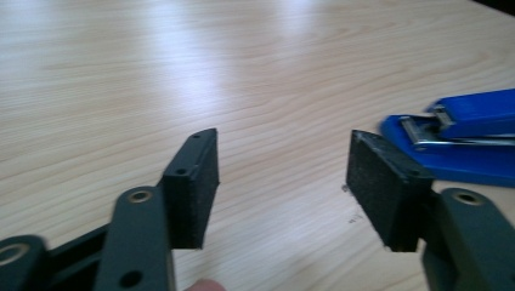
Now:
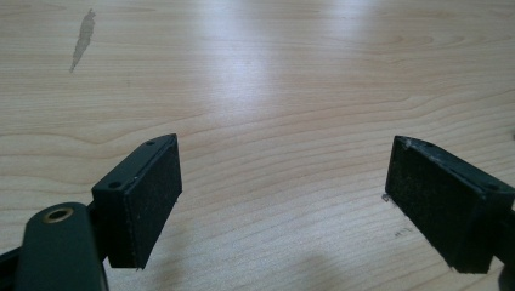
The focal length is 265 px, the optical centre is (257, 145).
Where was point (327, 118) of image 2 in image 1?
[167, 138]
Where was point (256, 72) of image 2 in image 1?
[99, 98]
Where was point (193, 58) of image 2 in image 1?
[24, 93]
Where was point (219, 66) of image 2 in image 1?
[54, 97]
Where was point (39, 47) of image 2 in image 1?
out of view
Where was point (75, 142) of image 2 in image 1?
out of view
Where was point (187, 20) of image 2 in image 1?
[33, 49]
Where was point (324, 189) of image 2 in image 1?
hidden
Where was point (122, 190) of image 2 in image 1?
on the gripper
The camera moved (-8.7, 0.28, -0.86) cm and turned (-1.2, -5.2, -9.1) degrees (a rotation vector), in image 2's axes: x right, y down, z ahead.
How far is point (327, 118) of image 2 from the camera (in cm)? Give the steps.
In image 1: (167, 138)
Lens distortion: small
With the camera's turn undone = (167, 138) rotated by (1.2, 5.2, 9.1) degrees = (195, 121)
Shift in x = 195 − 327 = -132 px
Pixels from centre = 195 − 257 = -62 px
Depth = (focal length × move right − pixels from centre × move ahead) ÷ shift = (265 × (-8.7) − (-62) × (-0.86)) ÷ (-132) = (-2305.5 − 53.32) ÷ (-132) = -2358.82 ÷ (-132) = 17.9 cm
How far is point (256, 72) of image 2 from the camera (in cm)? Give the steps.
In image 1: (99, 98)
Lens distortion: small
With the camera's turn undone = (99, 98) rotated by (1.2, 5.2, 9.1) degrees = (139, 73)
Shift in x = 139 − 256 = -117 px
Pixels from centre = 139 − 257 = -118 px
Depth = (focal length × move right − pixels from centre × move ahead) ÷ shift = (265 × (-8.7) − (-118) × (-0.86)) ÷ (-117) = (-2305.5 − 101.48) ÷ (-117) = -2406.98 ÷ (-117) = 20.6 cm
